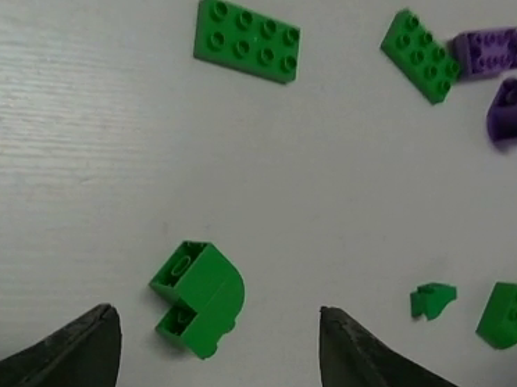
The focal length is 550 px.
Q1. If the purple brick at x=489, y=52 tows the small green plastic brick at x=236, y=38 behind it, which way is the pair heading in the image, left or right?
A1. right

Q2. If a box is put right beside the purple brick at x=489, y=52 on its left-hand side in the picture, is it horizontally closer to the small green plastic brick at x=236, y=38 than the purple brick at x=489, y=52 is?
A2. yes

